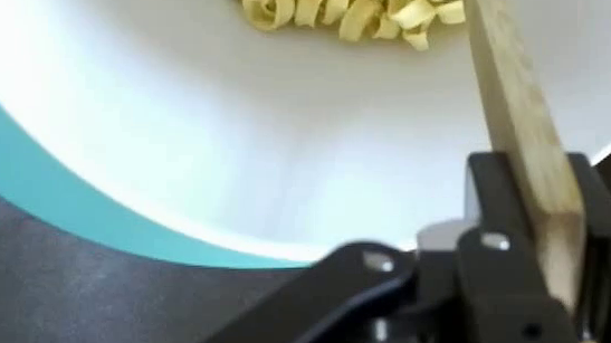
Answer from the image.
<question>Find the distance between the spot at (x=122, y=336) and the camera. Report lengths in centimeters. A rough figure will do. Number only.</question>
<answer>49</answer>
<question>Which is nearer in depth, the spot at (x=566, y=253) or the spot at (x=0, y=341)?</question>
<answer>spot at (x=566, y=253)</answer>
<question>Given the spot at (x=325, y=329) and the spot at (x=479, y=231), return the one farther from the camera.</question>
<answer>spot at (x=479, y=231)</answer>
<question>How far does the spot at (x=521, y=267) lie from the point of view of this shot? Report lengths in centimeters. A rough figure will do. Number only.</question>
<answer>12</answer>
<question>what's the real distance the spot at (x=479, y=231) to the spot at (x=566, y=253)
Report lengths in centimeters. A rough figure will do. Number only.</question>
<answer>2</answer>
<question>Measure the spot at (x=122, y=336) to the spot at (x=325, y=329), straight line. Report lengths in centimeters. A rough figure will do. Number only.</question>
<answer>40</answer>
